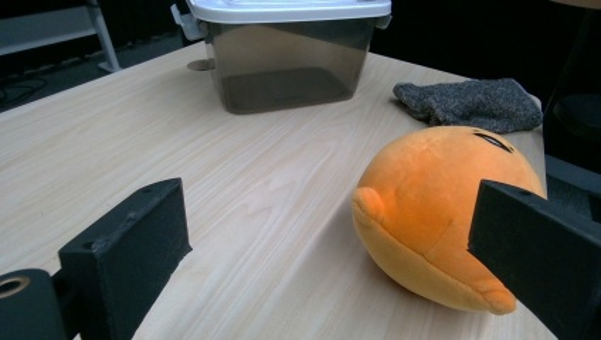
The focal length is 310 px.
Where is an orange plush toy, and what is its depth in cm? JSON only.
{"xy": [445, 206], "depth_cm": 17.6}
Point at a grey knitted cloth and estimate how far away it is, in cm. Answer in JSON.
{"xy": [472, 104], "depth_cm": 40.1}
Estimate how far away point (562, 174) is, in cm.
137.1
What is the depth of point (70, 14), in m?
1.666
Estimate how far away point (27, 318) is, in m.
0.046
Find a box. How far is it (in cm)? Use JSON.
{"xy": [289, 72], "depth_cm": 38.5}
